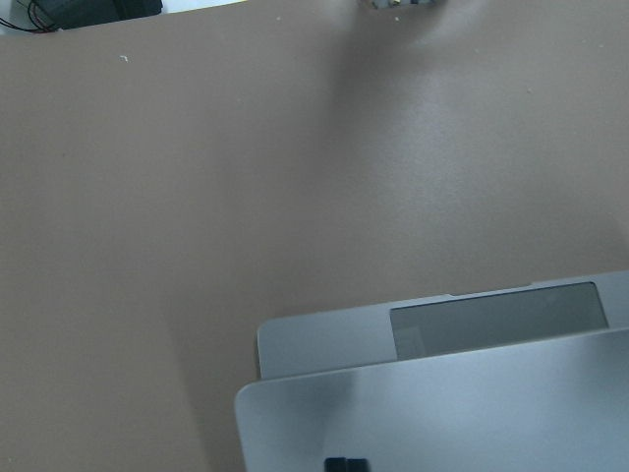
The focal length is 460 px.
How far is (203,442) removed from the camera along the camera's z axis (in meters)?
0.28

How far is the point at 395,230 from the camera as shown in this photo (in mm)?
315

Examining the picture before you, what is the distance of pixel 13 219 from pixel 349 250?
233 millimetres

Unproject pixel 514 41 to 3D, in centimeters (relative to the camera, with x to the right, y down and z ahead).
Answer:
(15.8, -15.6, 36.2)

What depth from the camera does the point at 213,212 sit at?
31.8 centimetres

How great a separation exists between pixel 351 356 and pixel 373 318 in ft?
0.09

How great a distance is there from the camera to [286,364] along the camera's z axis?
0.928 feet

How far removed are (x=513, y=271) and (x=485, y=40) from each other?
187 millimetres

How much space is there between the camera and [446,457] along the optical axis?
0.779 feet

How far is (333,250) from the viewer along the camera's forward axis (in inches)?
12.23

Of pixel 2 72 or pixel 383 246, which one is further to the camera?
pixel 2 72

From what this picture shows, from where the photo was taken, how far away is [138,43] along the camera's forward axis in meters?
0.36

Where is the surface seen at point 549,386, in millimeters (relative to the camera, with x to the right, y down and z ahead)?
(130, 82, 252)

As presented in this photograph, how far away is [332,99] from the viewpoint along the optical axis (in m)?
0.34

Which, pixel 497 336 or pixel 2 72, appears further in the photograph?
pixel 2 72

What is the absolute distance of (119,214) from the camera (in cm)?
31.7

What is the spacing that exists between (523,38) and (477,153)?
112 millimetres

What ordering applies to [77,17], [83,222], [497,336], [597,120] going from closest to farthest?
[497,336]
[83,222]
[597,120]
[77,17]

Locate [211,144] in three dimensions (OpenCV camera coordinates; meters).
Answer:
(-0.075, -0.069, 0.333)

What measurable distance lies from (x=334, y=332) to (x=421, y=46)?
233 millimetres

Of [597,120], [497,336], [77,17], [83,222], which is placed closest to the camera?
[497,336]

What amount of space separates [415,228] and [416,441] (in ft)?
0.45

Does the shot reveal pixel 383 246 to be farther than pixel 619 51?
No
